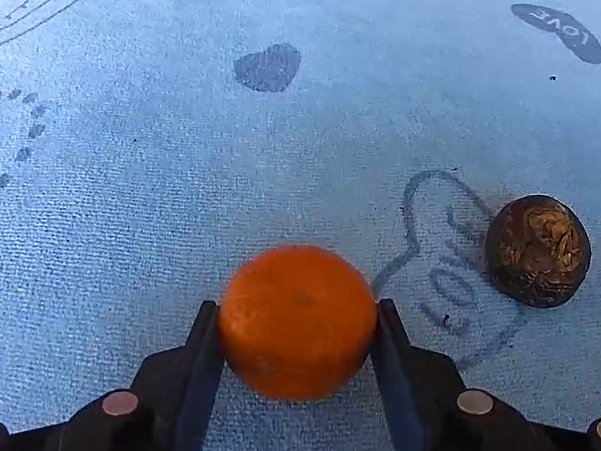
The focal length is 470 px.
Operator: Filling the blank in 'the orange at (x=299, y=321) is to the ___ of the dark brown wrinkled fruit at (x=537, y=250)', which word makes it true, right or left?
Robot: left
Operator: Which side edge of the image does the orange at (x=299, y=321) manage to be nearer to than the dark brown wrinkled fruit at (x=537, y=250), left or right?
Robot: left
